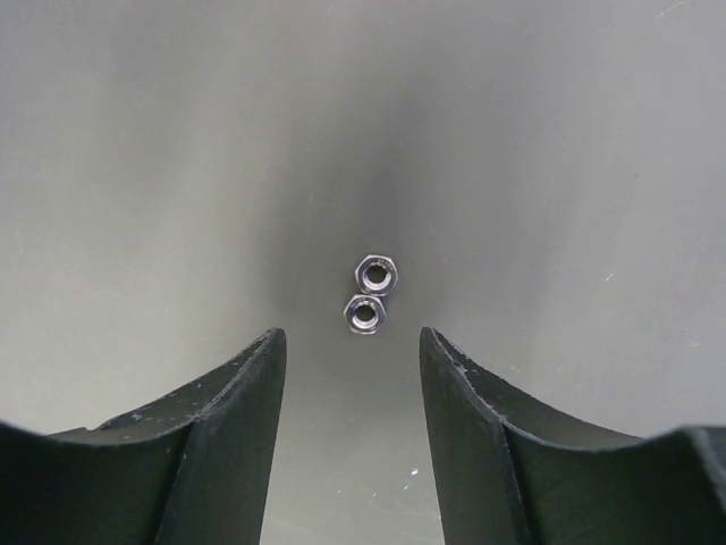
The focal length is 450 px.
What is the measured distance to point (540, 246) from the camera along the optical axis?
15.2 centimetres

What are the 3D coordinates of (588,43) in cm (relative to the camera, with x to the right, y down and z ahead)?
(7.2, -7.5, 14.1)

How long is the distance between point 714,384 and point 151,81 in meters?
0.223

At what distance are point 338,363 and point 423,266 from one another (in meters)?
0.046

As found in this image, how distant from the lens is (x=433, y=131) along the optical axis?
147 millimetres

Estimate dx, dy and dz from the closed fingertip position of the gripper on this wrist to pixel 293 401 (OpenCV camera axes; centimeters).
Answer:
(-2.2, 2.6, 1.5)

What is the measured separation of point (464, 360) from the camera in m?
0.111

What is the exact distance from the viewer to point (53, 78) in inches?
5.85

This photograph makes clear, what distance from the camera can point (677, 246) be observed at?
0.150 m

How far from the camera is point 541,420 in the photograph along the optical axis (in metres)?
0.075

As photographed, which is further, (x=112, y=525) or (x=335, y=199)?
(x=335, y=199)

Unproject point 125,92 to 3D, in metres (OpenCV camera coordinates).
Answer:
(-0.080, -0.062, 0.149)

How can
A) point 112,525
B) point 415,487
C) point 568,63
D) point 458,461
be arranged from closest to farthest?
point 112,525 < point 458,461 < point 568,63 < point 415,487

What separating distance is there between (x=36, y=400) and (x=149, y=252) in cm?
7.4

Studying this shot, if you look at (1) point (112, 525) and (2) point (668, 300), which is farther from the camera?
(2) point (668, 300)

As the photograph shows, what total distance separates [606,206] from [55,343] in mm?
203

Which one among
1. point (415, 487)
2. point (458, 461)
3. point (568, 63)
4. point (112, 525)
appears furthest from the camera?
point (415, 487)

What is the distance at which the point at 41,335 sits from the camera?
6.41 inches

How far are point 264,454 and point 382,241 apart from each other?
0.253ft

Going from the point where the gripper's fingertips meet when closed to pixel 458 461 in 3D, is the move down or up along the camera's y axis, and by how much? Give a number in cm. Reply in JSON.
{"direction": "down", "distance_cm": 1.8}

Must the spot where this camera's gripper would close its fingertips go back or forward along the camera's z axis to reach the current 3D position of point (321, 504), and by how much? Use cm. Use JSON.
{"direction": "forward", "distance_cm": 2.1}

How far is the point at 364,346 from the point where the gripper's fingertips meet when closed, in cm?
1.2

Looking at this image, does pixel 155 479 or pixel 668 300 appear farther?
pixel 668 300

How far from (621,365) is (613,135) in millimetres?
80

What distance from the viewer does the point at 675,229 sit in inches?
5.88

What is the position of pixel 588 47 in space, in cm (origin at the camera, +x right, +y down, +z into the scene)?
(7.3, -7.4, 14.1)

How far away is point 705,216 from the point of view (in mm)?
148
